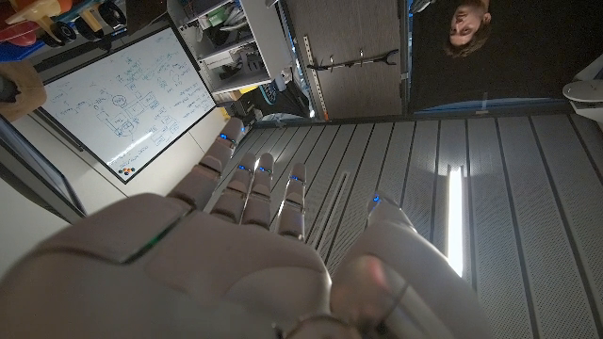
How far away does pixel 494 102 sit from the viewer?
1643 mm

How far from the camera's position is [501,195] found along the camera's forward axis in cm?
127.9

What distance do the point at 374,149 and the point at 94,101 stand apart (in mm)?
2204

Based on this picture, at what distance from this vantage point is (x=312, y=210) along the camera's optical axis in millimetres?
1689

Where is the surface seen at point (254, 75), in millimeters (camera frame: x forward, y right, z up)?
(2001, -409, 876)

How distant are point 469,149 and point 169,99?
97.83 inches

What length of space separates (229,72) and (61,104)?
4.222 ft

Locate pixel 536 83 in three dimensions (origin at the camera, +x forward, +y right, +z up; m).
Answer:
(1.460, 1.669, 0.589)

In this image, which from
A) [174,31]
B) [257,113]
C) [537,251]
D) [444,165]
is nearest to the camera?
[537,251]

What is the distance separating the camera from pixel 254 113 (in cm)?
253.6

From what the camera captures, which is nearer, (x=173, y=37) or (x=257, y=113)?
(x=173, y=37)

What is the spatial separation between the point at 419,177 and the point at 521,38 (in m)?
1.011

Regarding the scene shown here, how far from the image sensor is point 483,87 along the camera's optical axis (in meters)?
1.600

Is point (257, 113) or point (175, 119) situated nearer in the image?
point (175, 119)

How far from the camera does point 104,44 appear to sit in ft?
4.933

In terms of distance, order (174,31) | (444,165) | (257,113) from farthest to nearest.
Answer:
1. (257,113)
2. (174,31)
3. (444,165)

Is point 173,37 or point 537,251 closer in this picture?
point 537,251

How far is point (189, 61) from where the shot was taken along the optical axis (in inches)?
76.59

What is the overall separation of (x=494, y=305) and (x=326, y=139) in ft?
5.515

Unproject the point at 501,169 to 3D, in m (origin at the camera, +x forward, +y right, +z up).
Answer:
(1.382, 1.350, 0.028)

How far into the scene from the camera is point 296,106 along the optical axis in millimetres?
2326

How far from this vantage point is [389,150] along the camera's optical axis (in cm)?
183.9

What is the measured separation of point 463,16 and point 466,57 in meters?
0.518
